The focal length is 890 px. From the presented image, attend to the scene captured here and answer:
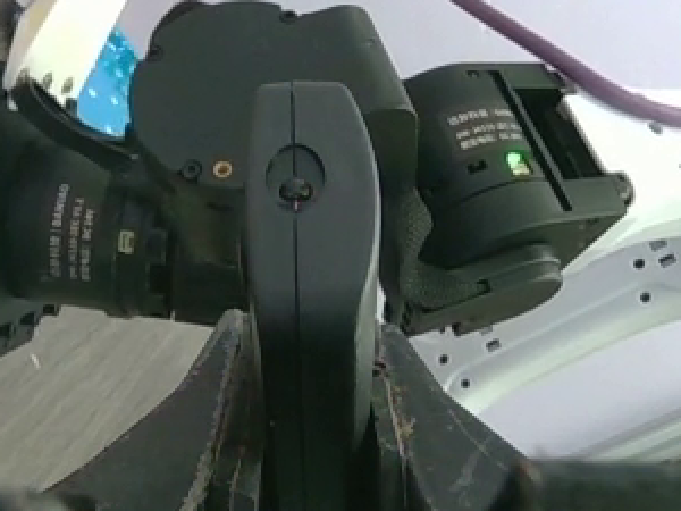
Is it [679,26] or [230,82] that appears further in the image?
[679,26]

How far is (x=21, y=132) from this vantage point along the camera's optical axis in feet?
0.91

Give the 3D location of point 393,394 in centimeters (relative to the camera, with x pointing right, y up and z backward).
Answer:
(0.6, -1.6, -10.4)

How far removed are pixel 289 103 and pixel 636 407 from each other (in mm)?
830

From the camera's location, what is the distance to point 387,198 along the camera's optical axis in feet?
0.81

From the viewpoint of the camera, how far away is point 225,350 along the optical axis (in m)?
0.12

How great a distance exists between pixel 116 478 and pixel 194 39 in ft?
0.52

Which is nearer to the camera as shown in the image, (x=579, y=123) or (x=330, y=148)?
(x=330, y=148)

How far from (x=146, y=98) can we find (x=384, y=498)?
15.0cm

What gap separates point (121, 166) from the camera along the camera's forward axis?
0.28 metres

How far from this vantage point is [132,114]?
20.8 centimetres

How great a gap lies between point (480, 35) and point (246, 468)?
0.74 meters

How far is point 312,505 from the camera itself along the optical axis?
0.10m

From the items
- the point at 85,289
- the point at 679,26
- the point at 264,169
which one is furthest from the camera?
the point at 679,26

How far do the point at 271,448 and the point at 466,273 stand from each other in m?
0.18

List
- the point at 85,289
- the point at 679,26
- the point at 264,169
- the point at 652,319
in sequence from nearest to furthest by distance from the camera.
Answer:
the point at 264,169, the point at 85,289, the point at 652,319, the point at 679,26

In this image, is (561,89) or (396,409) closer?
(396,409)

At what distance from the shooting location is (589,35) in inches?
30.90

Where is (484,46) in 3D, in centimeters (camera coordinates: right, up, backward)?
(12.8, 18.5, -78.6)

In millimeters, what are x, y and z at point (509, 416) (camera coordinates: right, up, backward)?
(164, -156, -873)

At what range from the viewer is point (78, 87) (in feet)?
1.01

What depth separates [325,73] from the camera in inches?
8.39
